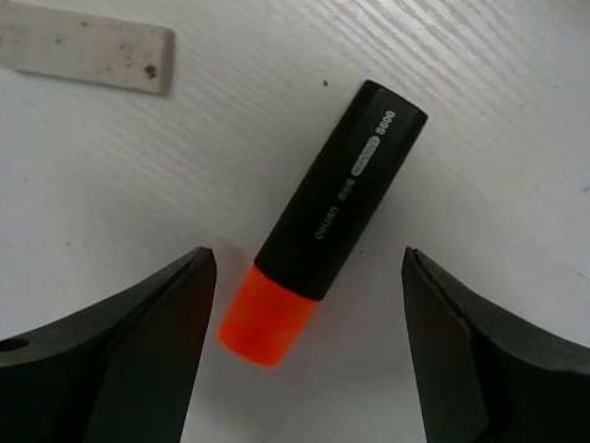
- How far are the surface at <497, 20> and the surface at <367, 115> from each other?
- Looks like 5 centimeters.
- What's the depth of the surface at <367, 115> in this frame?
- It's 15 centimeters away.
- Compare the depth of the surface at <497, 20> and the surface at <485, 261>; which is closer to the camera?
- That's the surface at <497, 20>.
